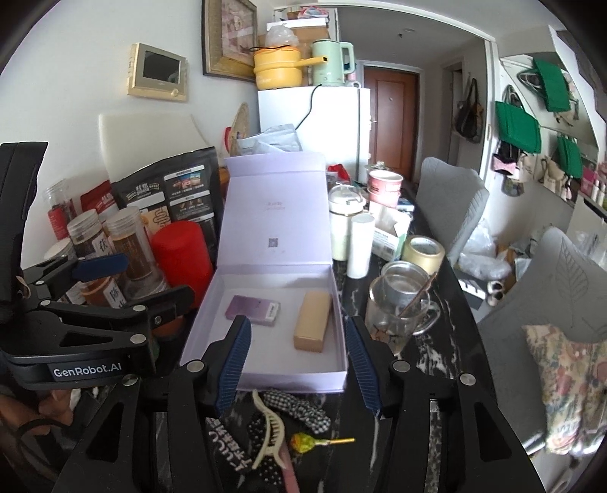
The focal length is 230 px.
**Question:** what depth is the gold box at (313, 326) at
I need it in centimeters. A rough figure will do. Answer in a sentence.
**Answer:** From the lens, the gold box at (313, 326) is about 34 cm away.

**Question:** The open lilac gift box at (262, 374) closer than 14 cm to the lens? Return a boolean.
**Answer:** False

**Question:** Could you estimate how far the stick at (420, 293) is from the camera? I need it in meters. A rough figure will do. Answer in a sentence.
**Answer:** The camera is separated from the stick at (420, 293) by 0.30 m.

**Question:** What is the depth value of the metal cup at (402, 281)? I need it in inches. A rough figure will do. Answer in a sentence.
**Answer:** The distance between the lens and the metal cup at (402, 281) is 13 in.

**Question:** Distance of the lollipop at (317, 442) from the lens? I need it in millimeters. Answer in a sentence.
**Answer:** In camera coordinates, the lollipop at (317, 442) has a depth of 217 mm.

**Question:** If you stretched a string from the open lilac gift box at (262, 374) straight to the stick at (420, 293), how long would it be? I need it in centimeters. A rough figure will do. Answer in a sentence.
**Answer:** Measured in 3D, the distance from the open lilac gift box at (262, 374) to the stick at (420, 293) is 24 cm.

